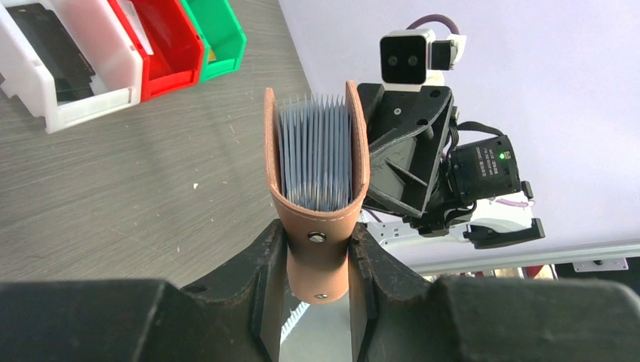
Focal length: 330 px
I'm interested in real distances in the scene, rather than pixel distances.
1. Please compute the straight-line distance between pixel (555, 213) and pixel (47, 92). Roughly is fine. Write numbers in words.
forty inches
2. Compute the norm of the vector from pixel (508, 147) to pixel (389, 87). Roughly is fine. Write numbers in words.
five inches
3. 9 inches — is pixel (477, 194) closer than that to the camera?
no
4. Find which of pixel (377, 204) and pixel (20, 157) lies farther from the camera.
pixel (20, 157)
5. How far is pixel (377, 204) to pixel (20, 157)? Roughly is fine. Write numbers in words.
fifteen inches
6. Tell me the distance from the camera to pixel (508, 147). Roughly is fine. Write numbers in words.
eleven inches
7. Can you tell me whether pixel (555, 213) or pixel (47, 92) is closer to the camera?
pixel (47, 92)
